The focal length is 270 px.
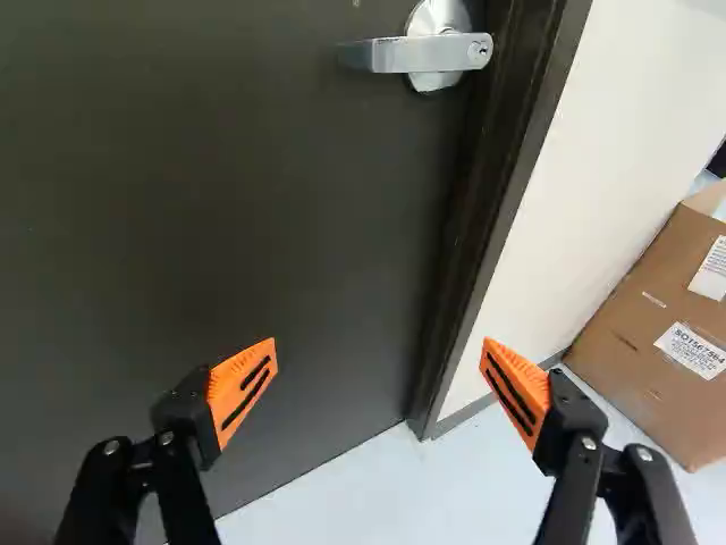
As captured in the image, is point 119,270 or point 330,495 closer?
point 119,270

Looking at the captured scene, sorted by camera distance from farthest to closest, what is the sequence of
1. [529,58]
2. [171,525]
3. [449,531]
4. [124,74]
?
1. [449,531]
2. [529,58]
3. [124,74]
4. [171,525]

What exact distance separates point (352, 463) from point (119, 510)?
0.87 metres

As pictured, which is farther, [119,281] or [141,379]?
[141,379]

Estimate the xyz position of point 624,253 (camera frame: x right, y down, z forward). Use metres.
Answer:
(0.685, -0.077, 0.724)

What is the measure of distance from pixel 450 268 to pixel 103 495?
466 mm

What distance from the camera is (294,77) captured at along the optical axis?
25.3cm

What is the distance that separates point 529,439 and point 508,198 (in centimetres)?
30.9

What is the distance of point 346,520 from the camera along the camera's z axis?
721mm

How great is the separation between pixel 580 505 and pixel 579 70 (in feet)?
1.42

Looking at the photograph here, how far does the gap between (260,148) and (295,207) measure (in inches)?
2.83

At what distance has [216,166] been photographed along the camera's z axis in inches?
10.49

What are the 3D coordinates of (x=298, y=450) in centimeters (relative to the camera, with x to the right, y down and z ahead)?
(-19.2, 44.0, 70.7)

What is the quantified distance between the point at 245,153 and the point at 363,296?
0.28 m

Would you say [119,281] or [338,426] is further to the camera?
[338,426]

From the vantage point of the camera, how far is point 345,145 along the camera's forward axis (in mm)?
309

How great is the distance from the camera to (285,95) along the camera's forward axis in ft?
0.84

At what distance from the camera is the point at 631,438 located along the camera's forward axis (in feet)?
3.02

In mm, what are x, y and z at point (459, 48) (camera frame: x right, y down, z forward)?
(78, -207, 237)

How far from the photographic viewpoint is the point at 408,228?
16.72 inches

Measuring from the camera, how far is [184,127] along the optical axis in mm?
238

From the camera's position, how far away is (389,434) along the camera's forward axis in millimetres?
890

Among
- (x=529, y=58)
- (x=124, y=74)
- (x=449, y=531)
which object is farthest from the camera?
(x=449, y=531)
